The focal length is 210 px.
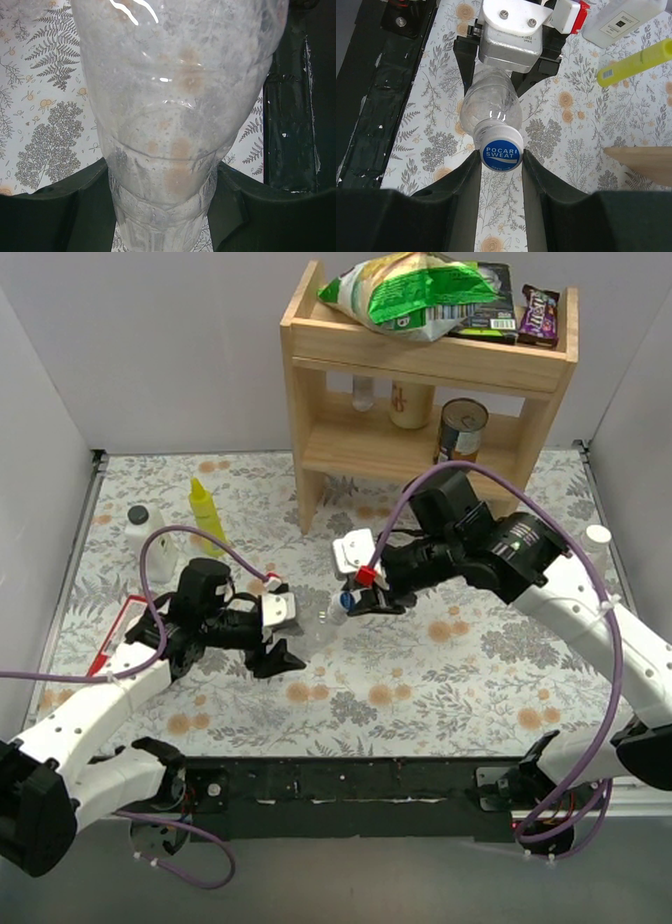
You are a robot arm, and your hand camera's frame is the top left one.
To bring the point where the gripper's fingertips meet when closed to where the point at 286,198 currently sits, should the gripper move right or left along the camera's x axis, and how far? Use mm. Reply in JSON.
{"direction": "right", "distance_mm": 42}

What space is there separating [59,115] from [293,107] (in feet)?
1.132

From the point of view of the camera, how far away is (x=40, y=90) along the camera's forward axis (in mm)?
311

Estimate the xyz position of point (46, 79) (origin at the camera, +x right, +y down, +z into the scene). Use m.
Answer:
(-0.181, -0.075, 0.315)

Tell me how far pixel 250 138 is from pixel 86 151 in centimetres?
23.0

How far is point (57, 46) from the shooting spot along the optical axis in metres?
0.329

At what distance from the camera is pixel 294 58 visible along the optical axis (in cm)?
32.0

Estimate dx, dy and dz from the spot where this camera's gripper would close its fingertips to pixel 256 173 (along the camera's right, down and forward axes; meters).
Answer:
(0.126, 0.043, 0.127)

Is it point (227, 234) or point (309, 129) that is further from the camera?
point (309, 129)

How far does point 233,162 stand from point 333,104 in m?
0.174

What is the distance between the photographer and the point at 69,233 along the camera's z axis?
0.063 m

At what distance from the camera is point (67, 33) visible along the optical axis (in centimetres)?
33.5

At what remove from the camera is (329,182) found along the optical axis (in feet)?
0.890

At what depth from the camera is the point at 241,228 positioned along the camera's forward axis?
0.226 ft

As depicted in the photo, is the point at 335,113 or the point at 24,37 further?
the point at 24,37

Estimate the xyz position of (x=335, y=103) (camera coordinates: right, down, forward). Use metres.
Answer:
(0.252, -0.036, 0.298)

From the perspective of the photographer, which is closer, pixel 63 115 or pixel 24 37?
pixel 63 115

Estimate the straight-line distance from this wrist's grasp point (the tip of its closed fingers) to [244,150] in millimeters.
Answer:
177

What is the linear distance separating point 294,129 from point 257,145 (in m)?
0.062

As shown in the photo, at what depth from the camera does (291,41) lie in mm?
328

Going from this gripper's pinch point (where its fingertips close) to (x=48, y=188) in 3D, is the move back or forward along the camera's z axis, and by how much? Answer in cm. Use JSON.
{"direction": "back", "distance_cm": 7.0}

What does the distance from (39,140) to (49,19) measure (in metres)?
0.207

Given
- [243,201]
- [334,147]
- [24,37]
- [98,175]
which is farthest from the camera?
[24,37]

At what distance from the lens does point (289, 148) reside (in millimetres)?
286

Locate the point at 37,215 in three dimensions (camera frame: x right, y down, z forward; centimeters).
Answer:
(-3.0, 2.1, 4.9)

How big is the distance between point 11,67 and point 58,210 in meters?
0.360

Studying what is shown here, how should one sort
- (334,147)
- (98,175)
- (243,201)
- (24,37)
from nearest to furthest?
(243,201), (98,175), (334,147), (24,37)
